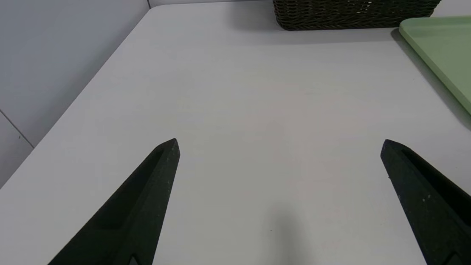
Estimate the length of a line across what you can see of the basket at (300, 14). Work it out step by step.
Physical span ~ 24.0 cm
Edge pixels: (275, 15), (430, 15)
Span in the image = 430 - 275 = 155 px
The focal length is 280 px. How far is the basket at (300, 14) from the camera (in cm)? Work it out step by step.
Depth = focal length * physical span / span in the image = 280 * 24.0 / 155 = 43.4 cm
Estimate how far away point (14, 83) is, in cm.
27.5
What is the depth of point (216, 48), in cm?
40.6
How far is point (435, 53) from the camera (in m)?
0.359
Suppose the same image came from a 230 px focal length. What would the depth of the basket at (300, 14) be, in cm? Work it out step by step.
Depth = focal length * physical span / span in the image = 230 * 24.0 / 155 = 35.6 cm
